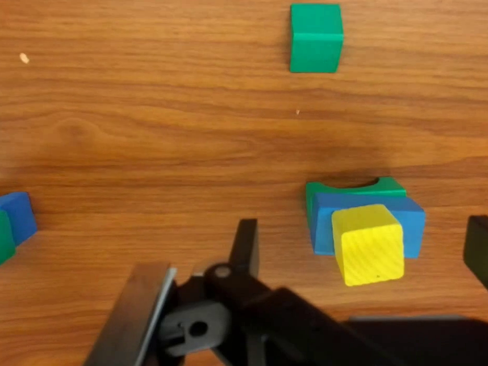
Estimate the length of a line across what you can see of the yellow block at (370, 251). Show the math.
Actual size ~ 4.1 cm
Endpoints: (364, 206), (374, 282)
Size in the image = sqrt((374 - 364)**2 + (282 - 206)**2) = 77 px
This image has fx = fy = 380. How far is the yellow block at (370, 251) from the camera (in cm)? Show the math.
Depth = focal length * actual size / size in the image = 380 * 4.1 / 77 = 20.2 cm
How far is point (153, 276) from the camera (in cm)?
10.7
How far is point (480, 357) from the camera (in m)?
0.084
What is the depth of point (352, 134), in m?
0.264
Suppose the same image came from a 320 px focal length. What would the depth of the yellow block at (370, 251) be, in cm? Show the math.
Depth = focal length * actual size / size in the image = 320 * 4.1 / 77 = 17.0 cm
